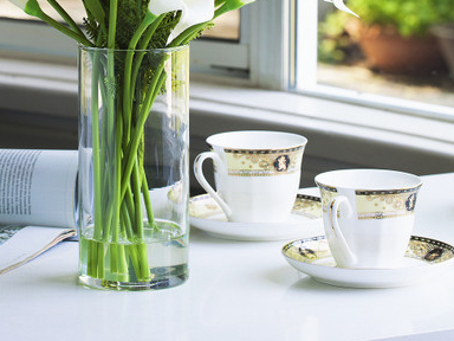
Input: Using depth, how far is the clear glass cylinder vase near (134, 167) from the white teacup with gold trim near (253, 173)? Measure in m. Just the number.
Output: 0.177
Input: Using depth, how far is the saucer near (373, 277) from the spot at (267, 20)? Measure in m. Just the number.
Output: 0.936
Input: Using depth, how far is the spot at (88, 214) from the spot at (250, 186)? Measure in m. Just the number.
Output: 0.192
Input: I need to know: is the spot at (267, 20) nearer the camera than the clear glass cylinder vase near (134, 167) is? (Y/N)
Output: N.
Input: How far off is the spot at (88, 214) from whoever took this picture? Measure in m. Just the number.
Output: 1.477
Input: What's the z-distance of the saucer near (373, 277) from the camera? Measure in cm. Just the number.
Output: 144.7
